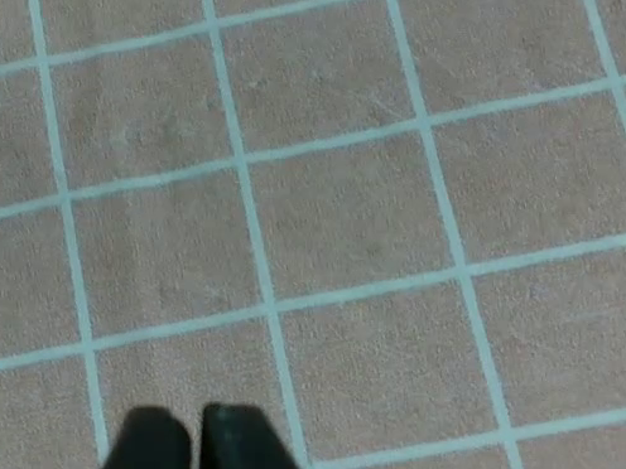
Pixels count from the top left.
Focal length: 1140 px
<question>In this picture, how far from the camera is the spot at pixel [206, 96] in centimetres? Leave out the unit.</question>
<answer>30.0</answer>
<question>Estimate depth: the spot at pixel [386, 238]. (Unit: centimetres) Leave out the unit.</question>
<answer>28.8</answer>
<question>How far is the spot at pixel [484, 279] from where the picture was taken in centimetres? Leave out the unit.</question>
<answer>28.5</answer>
